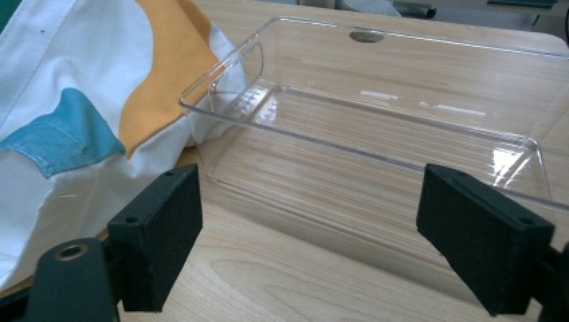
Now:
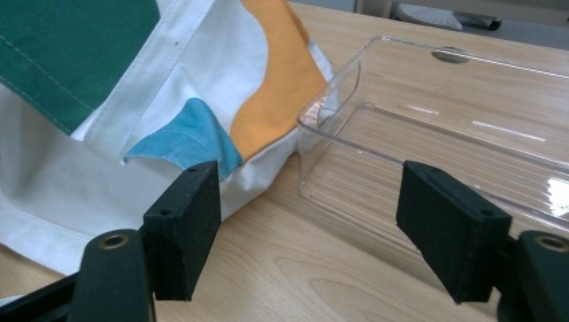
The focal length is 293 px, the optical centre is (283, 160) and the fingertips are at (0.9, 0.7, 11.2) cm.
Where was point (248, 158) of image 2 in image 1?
[137, 146]
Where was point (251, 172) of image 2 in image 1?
[141, 159]
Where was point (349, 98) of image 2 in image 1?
[256, 81]
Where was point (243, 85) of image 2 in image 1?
[132, 73]
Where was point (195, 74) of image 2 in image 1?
[82, 66]
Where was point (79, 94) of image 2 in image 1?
out of view
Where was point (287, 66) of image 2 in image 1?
[174, 50]
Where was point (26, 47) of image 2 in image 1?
out of view
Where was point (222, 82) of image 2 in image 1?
[110, 72]
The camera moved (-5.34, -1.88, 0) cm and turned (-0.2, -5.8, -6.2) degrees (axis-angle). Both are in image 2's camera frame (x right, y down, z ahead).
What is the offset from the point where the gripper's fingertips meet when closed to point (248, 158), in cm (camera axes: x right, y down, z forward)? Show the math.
Match in image 1: (137, 146)
Lens distortion: small
With the camera's turn undone = (137, 146) rotated by (0.2, 5.8, 6.2) degrees = (175, 132)
Shift in x = 175 - 248 = -73 px
Pixels from centre = 175 - 283 = -108 px
Depth = (focal length * move right - pixels from centre * move ahead) / shift = (293 * (-5.34) - (-108) * 0) / (-73) = (-1564.62 - 0) / (-73) = -1564.62 / (-73) = 21.4 cm
Right of the camera = (x - centre x) * depth / focal length = (248 - 283) * 21.4 / 293 = -2.6 cm
Down from the camera = (y - centre y) * depth / focal length = (158 - 160) * 21.4 / 293 = -0.1 cm
Offset = (right, down, depth) - fingertips = (-2.6, -0.1, 21.4) - (0.9, 0.7, 11.2) = (-3.5, -0.8, 10.2) cm
Between the fingers? no
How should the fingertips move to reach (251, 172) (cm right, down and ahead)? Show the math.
Match in image 1: (141, 159)
Lens distortion: small
With the camera's turn undone = (141, 159) rotated by (0.2, 5.8, 6.2) degrees = (177, 145)
Shift in x = 177 - 251 = -74 px
Pixels from centre = 177 - 283 = -106 px
Depth = (focal length * move right - pixels from centre * move ahead) / shift = (293 * (-5.34) - (-106) * 0) / (-74) = (-1564.62 - 0) / (-74) = -1564.62 / (-74) = 21.1 cm
Right of the camera = (x - centre x) * depth / focal length = (251 - 283) * 21.1 / 293 = -2.3 cm
Down from the camera = (y - centre y) * depth / focal length = (172 - 160) * 21.1 / 293 = 0.9 cm
Offset = (right, down, depth) - fingertips = (-2.3, 0.9, 21.1) - (0.9, 0.7, 11.2) = (-3.2, 0.2, 9.9) cm
Between the fingers? no
